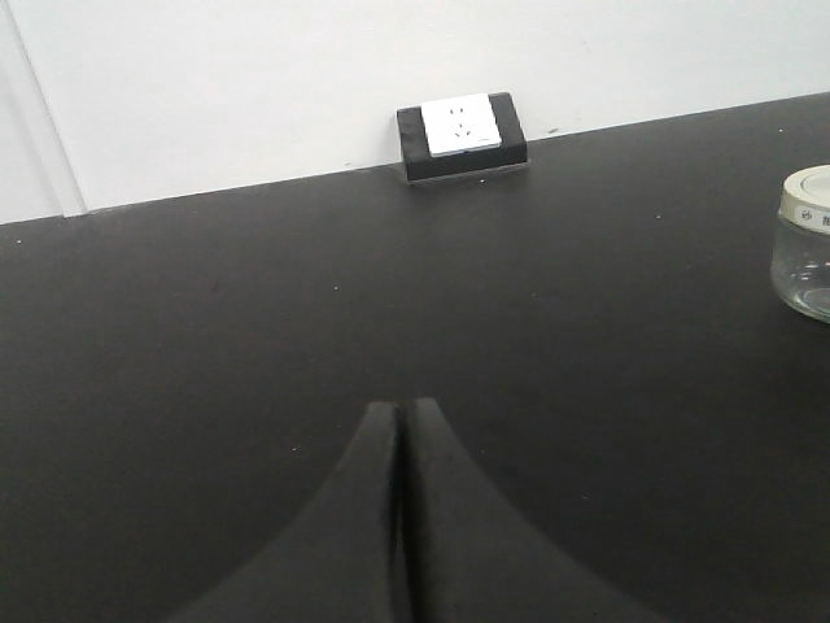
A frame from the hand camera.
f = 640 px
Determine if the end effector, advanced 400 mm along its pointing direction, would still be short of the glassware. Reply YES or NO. NO
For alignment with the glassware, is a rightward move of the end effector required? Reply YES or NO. YES
